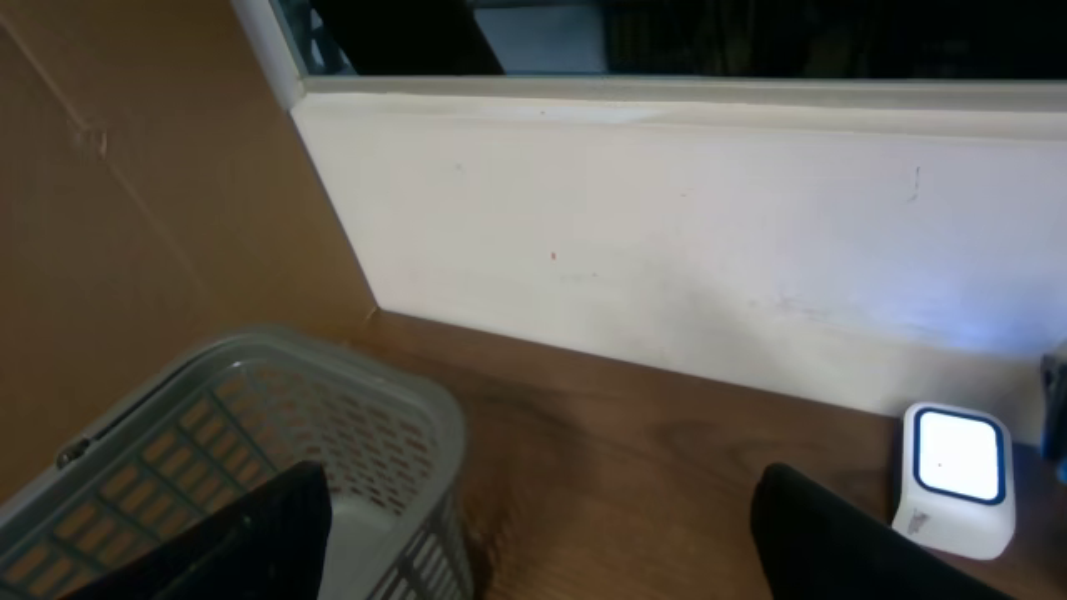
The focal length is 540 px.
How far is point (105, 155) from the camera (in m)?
0.53
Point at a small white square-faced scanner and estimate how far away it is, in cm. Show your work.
Position in the image: (954, 517)
Edge pixels: (949, 552), (966, 410)
Size in the image = √((966 − 949)² + (552 − 410)²) = 143 px
Actual size ≈ 13.9 cm
Distance from the camera = focal length × actual size / size in the image = 540 × 13.9 / 143 = 52.5 cm
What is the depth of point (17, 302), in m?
0.49
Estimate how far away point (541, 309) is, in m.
0.77
